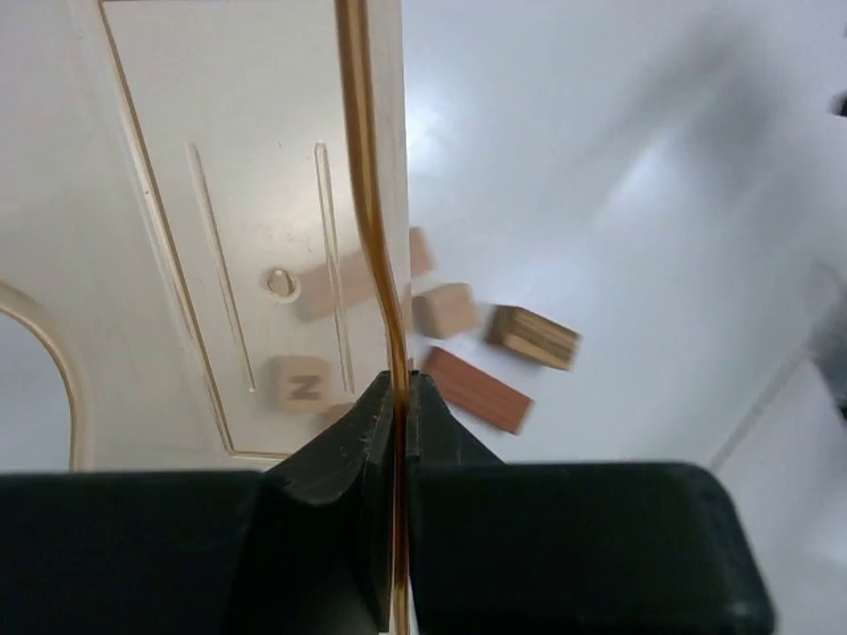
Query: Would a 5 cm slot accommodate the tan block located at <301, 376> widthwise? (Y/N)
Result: Y
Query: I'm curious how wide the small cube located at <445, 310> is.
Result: around 4.1 cm
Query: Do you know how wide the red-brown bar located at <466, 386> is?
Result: around 2.9 cm
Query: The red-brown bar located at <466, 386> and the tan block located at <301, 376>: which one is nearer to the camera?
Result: the tan block
